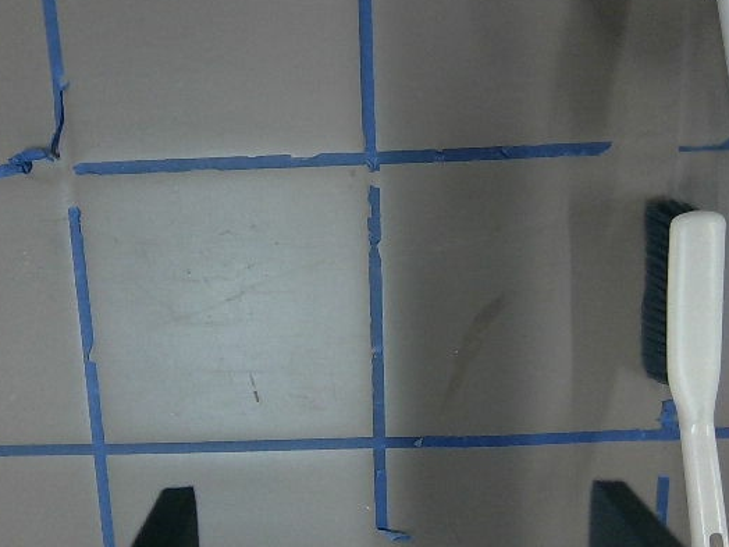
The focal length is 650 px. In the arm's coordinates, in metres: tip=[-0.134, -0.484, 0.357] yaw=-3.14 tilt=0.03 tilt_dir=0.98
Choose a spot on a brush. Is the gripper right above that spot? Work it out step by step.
Brush: pixel (686, 237)
Spot straight below the gripper: (365, 279)
Gap right in the picture ~ 0.225 m
Gap up in the picture ~ 0.035 m
Picture right, in the arm's axes = (cos(yaw), sin(yaw)) = (cos(-3.14), sin(-3.14)) = (-1.000, -0.002)
Picture up, in the arm's axes = (-sin(yaw), cos(yaw)) = (0.002, -1.000)
Move = gap right * picture right + gap up * picture up = 0.225 * (-1.000, -0.002) + 0.035 * (0.002, -1.000) = (-0.225, -0.035) m
Target = tip + move = (-0.134, -0.484) + (-0.225, -0.035) = (-0.359, -0.519) m
Distance to move = sqrt((-0.225)**2 + (-0.035)**2) = 0.228 m
Lined up (within 0.02 m)? 0.228 >= 0.02, so no
